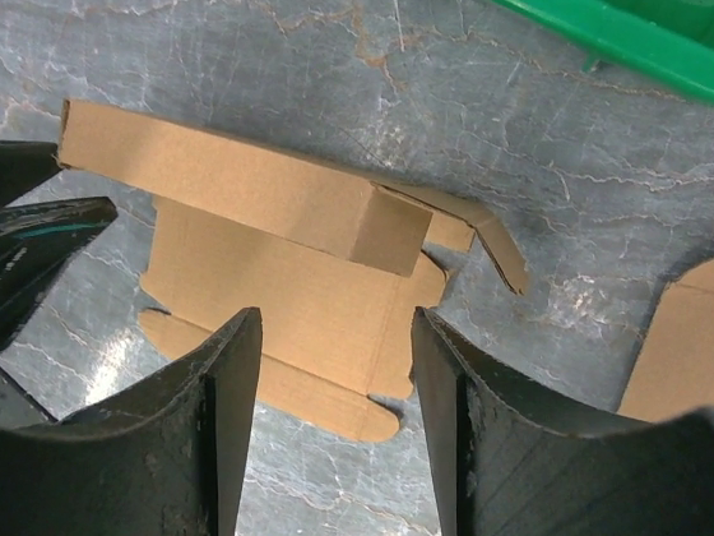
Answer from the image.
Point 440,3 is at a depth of 21.2 cm.
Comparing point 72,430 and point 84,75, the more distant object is point 84,75.
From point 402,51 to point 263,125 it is 7.7 cm.
